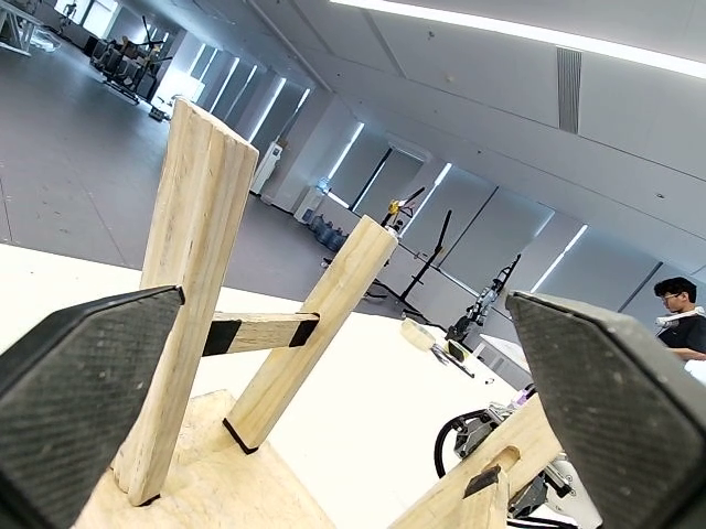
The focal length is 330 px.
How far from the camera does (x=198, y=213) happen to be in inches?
5.73

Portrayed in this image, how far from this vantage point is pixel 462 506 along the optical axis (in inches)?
8.83

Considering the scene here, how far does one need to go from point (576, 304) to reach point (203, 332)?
16.3 centimetres

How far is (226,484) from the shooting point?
0.25 metres

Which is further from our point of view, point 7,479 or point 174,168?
point 174,168

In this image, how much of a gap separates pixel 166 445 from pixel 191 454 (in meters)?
0.06

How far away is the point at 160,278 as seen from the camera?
16.1 centimetres

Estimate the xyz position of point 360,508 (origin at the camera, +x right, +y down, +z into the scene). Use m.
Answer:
(0.007, 0.228, 0.336)

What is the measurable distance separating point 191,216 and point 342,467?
0.33 meters

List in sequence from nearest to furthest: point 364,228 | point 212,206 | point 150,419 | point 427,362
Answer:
point 212,206
point 150,419
point 364,228
point 427,362

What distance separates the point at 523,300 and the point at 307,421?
36.9cm

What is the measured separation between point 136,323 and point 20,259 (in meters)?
0.40

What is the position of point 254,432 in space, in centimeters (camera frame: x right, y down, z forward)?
(-8.7, 13.2, 29.2)

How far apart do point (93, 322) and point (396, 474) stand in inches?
17.43

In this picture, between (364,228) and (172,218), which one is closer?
(172,218)

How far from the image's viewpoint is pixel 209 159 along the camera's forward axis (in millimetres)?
140

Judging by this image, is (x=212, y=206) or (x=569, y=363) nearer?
(x=569, y=363)

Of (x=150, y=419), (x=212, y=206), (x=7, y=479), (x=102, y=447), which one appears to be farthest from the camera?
(x=150, y=419)

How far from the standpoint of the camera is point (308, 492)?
30.4cm

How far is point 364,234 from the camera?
268 mm

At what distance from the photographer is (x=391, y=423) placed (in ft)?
1.73

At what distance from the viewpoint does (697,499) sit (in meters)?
0.04

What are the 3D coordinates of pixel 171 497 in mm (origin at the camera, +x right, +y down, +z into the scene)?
(-119, 142, 219)
